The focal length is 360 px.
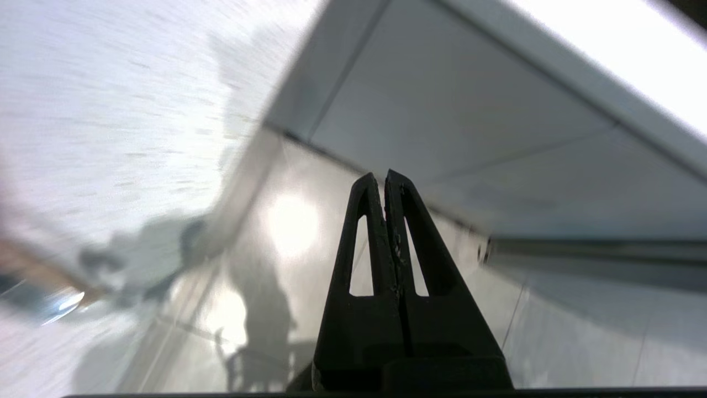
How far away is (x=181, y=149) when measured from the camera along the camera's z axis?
0.818 feet

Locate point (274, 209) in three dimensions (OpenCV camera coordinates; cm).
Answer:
(-22.2, 1.8, 103.4)

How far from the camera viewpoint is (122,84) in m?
0.245

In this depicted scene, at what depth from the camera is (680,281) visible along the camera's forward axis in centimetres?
62.2

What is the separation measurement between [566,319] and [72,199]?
144.8 cm

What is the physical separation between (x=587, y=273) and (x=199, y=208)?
0.872 meters

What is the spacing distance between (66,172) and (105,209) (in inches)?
1.31

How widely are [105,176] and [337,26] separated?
1.150 ft

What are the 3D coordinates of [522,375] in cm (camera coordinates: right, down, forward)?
(58.1, 58.3, 120.5)

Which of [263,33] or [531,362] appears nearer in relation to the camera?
[263,33]

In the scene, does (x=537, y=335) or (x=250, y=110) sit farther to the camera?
(x=537, y=335)

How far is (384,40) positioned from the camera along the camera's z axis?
46.2 cm

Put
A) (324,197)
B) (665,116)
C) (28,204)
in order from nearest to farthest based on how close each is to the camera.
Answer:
1. (28,204)
2. (665,116)
3. (324,197)

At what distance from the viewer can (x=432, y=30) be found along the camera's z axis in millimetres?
412

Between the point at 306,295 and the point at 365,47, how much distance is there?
74.4 cm

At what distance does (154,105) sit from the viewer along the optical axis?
0.816 ft

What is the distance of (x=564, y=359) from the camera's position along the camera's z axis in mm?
1239

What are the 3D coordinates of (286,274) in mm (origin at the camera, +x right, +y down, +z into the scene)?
(-187, 202, 1030)

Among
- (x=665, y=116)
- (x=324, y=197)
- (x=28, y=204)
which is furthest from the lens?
(x=324, y=197)

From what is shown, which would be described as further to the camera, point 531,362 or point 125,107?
point 531,362

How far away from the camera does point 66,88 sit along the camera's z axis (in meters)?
0.237

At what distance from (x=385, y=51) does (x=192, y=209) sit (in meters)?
0.347

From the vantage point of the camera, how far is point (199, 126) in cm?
25.4
